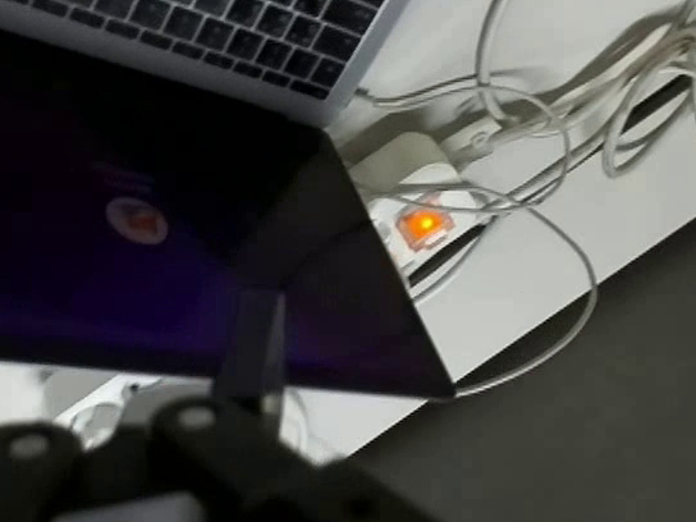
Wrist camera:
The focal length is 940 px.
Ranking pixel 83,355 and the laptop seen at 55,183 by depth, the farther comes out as the laptop seen at 55,183.
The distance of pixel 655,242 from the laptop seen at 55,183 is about 57 centimetres.
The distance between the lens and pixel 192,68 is 52 centimetres.
